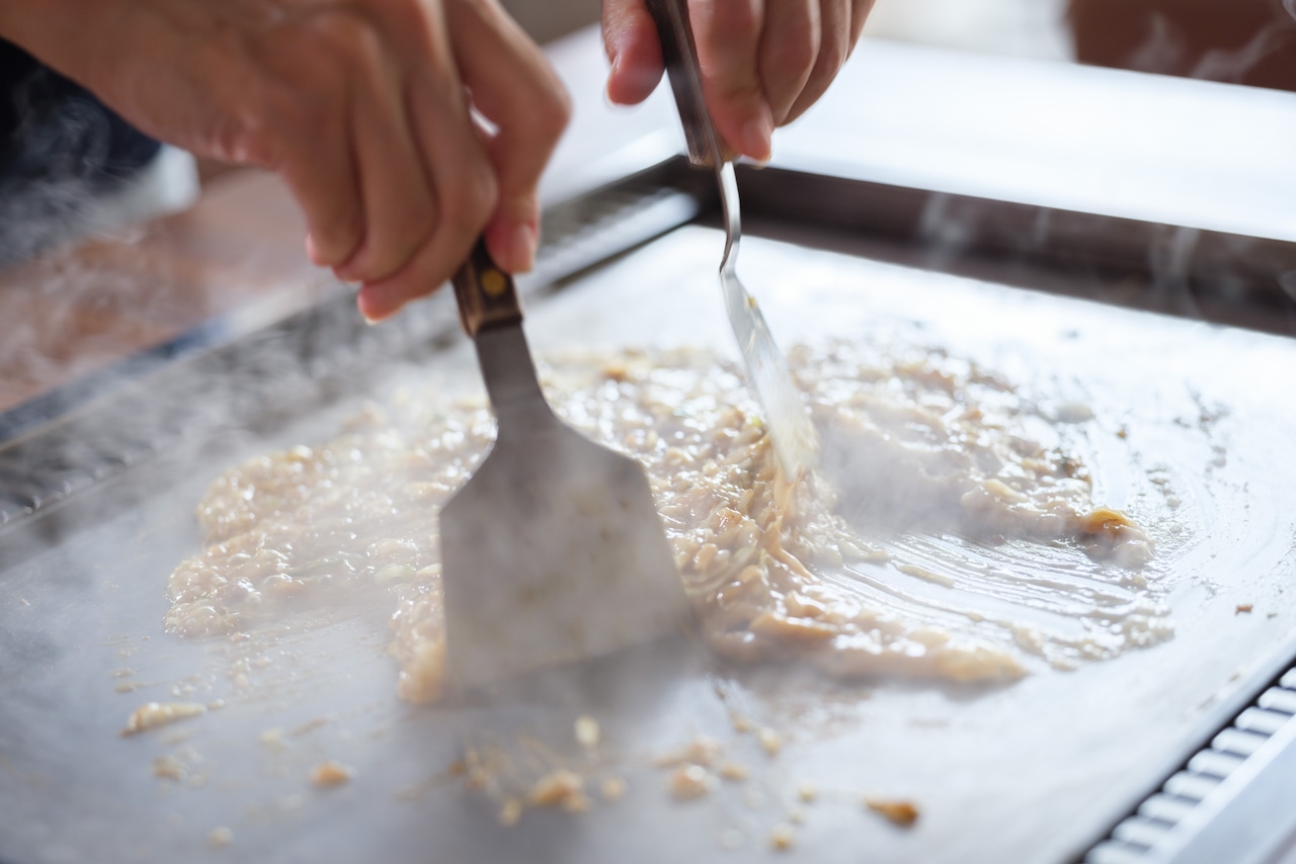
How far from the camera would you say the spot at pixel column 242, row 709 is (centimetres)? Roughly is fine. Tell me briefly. Close to 57 centimeters.
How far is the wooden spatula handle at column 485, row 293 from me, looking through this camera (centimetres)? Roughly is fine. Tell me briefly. 54 centimeters or so.
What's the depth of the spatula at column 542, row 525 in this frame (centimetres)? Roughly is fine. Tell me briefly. It's roughly 57 centimeters from the lens.
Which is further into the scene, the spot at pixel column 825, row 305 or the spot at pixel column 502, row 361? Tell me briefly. The farther one is the spot at pixel column 825, row 305.
